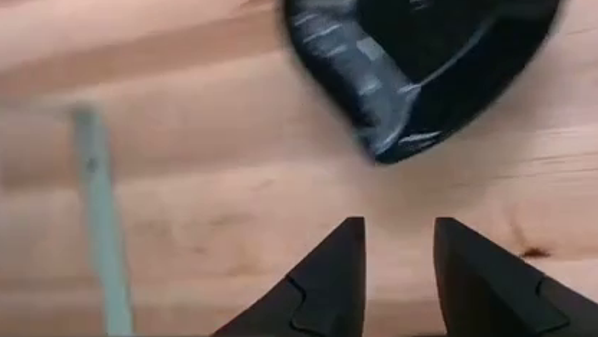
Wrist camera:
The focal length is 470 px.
> How much distance separates the camera from point 259,267? A rough figure will do.
199 mm
> Could you check which is nearer to the camera, point 283,5 or point 246,244?
point 283,5
> Between point 233,160 and point 29,262, which is nearer the lens?
point 233,160
> does point 222,252 sit further than 100 mm away from the lens
Reply YES or NO.
YES
> What's the camera depth reading for point 124,166? A rough figure will do.
219 mm
